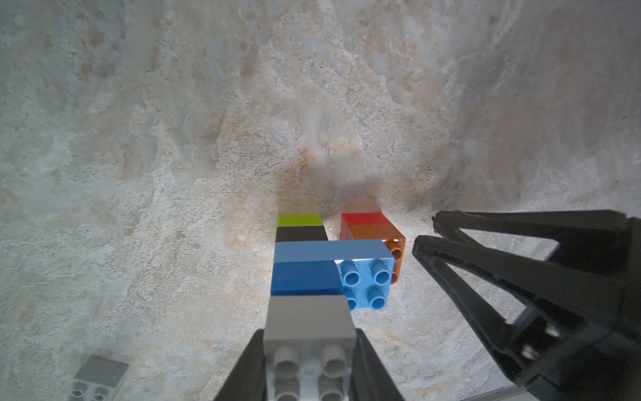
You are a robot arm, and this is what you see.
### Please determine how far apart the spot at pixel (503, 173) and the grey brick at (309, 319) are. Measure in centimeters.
17.9 cm

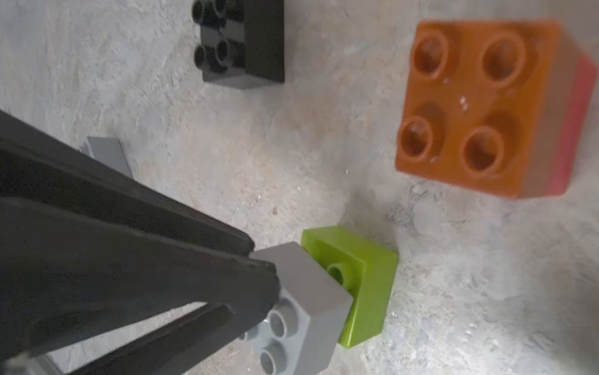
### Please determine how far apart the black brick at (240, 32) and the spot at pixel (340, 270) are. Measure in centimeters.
9.9 cm

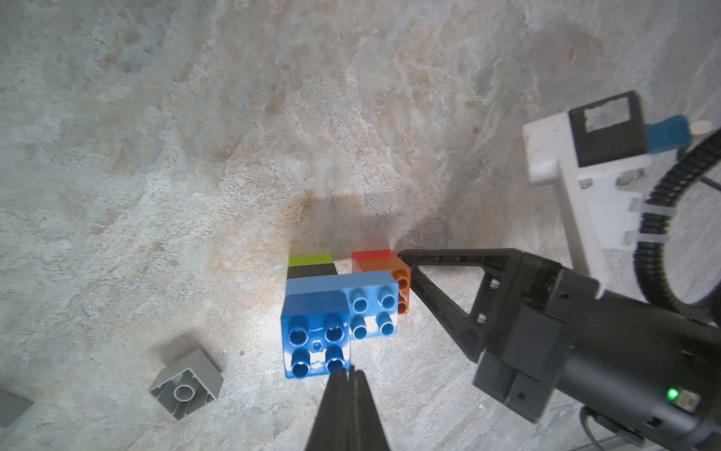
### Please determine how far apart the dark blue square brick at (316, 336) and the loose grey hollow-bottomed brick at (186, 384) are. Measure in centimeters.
11.7 cm

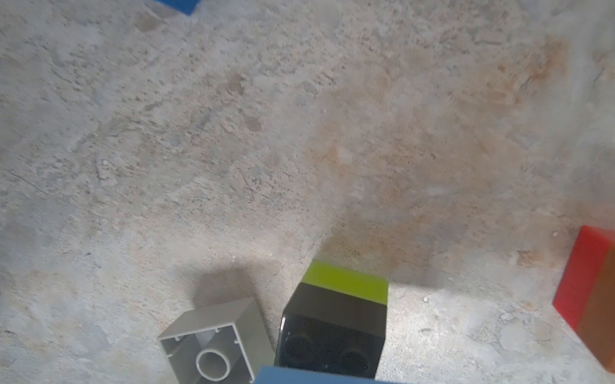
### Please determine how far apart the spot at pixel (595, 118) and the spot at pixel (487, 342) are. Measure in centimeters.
8.9 cm

